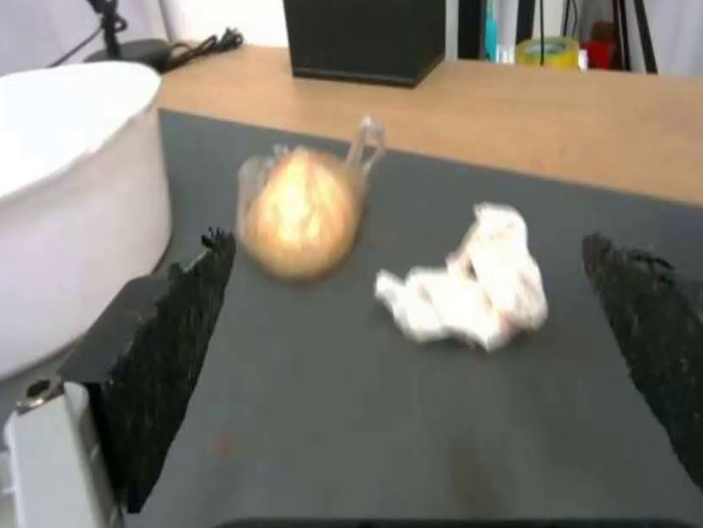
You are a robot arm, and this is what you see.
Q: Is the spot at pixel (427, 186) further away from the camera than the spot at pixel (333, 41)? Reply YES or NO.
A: NO.
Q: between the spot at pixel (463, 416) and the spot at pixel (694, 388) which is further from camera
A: It would be the spot at pixel (463, 416).
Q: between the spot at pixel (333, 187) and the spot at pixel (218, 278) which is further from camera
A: The spot at pixel (333, 187).
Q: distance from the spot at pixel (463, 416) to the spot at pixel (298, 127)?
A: That's roughly 348 mm.
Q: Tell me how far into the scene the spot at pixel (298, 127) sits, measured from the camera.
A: Its depth is about 478 mm.
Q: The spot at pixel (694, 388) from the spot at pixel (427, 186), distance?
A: They're about 272 mm apart.
